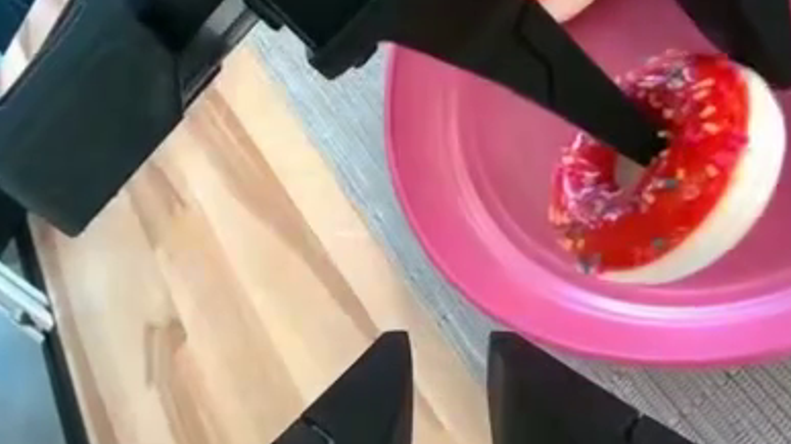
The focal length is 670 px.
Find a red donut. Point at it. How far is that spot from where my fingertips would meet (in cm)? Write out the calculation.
Where the fingertips would meet: pixel (464, 372), depth ≈ 10.9 cm
Red donut: pixel (648, 230), depth ≈ 12.3 cm
Ahead = object depth − fingertip depth = 12.3 − 10.9 = 1.4 cm
Right of the fingertips ≈ 3.6 cm
Down from the fingertips ≈ -2.4 cm
Distance = √(ahead² + right² + down²) = √(1.4² + 3.6² + (-2.4)²) = 4.5 cm
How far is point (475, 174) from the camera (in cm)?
23.7
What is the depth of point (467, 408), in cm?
22.6
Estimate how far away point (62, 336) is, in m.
0.41
